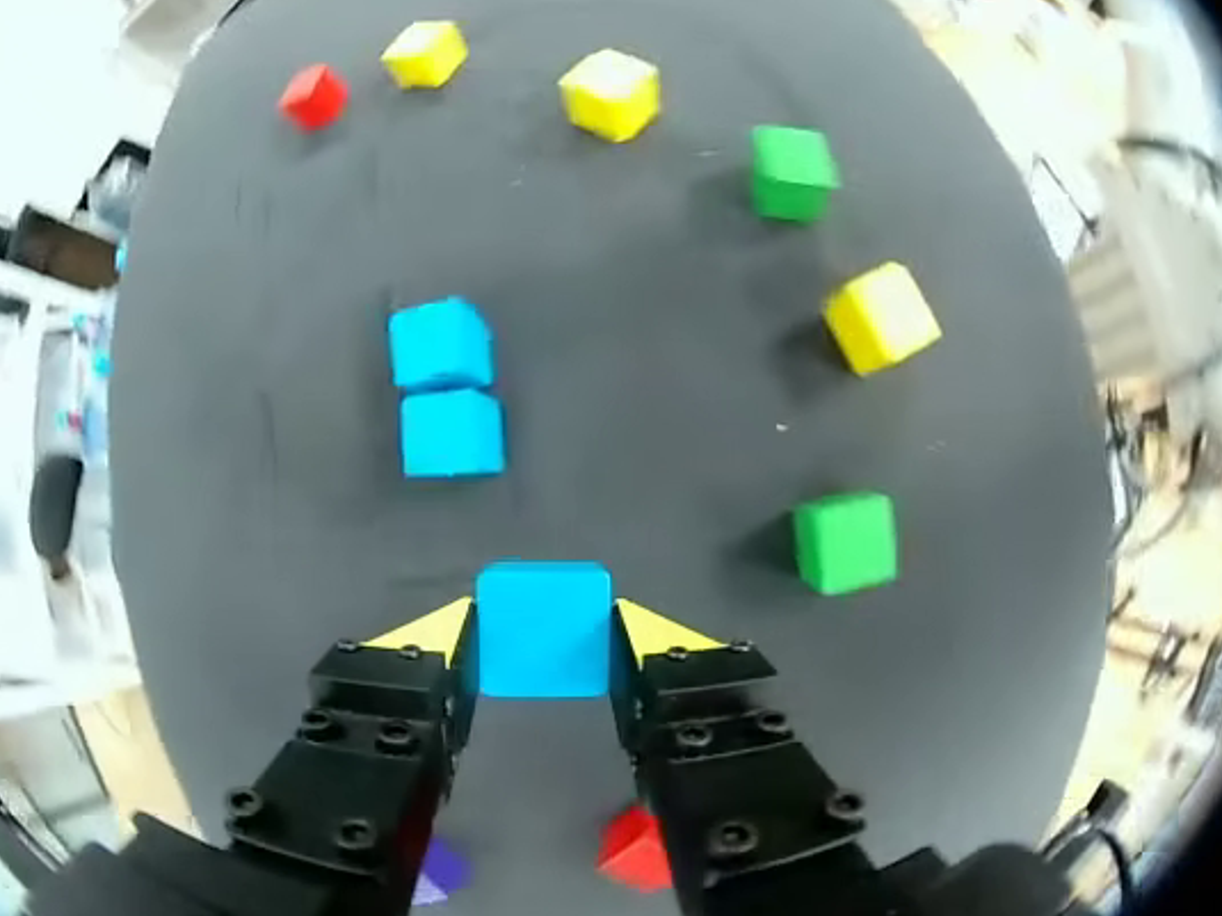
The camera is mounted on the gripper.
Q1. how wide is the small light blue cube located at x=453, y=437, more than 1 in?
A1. Yes.

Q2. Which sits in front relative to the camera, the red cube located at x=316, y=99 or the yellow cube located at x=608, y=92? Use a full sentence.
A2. Of the yellow cube located at x=608, y=92 and the red cube located at x=316, y=99, the one nearer the lens is the yellow cube.

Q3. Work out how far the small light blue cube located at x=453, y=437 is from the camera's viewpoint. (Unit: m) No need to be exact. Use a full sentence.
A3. The camera sees the small light blue cube located at x=453, y=437 at a depth of 0.17 m.

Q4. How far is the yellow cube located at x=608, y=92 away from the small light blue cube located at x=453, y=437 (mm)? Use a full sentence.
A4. Going straight from the yellow cube located at x=608, y=92 to the small light blue cube located at x=453, y=437 covers 162 mm.

